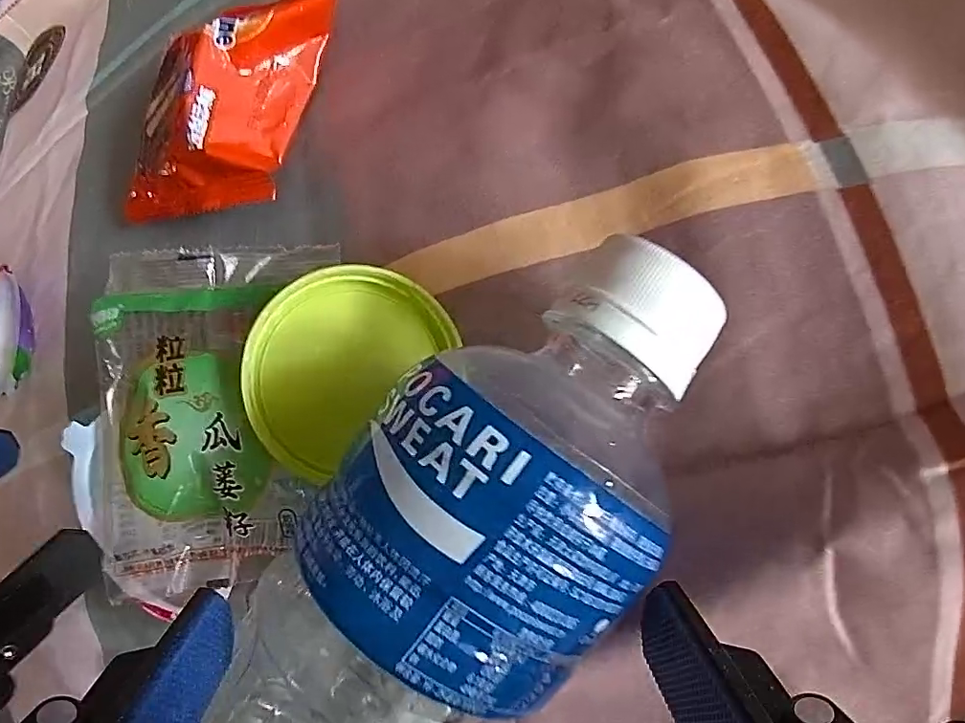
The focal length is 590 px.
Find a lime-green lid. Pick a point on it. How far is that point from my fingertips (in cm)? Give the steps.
Where the fingertips would meet: at (442, 600), depth ≈ 12.9 cm
Lime-green lid: at (337, 338), depth ≈ 14.6 cm
Ahead = object depth − fingertip depth = 14.6 − 12.9 = 1.7 cm
Right of the fingertips ≈ -2.6 cm
Down from the fingertips ≈ -6.2 cm
Distance = √(ahead² + right² + down²) = √(1.7² + (-2.6)² + (-6.2)²) = 6.9 cm
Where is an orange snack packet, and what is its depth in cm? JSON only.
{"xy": [235, 83], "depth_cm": 16.5}
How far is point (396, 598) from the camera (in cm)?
9.2
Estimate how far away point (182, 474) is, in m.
0.147
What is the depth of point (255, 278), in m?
0.165
